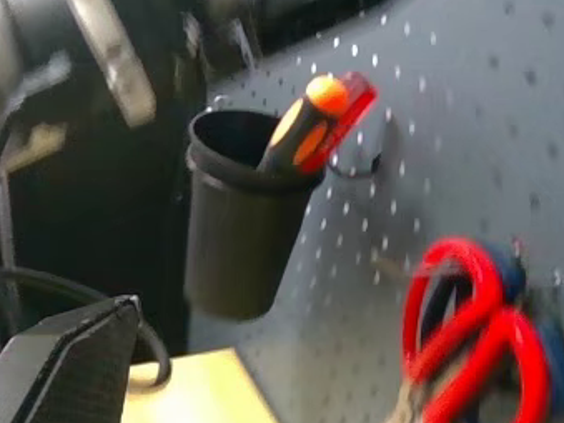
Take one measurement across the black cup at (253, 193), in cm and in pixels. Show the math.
True size: about 13.4 cm
Edge pixels: (252, 317), (255, 112)
Apparent size = sqrt((255 - 252)^2 + (317 - 112)^2) = 205 px
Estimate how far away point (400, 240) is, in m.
0.378
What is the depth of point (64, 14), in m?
0.211
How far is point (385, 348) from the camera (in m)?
0.405
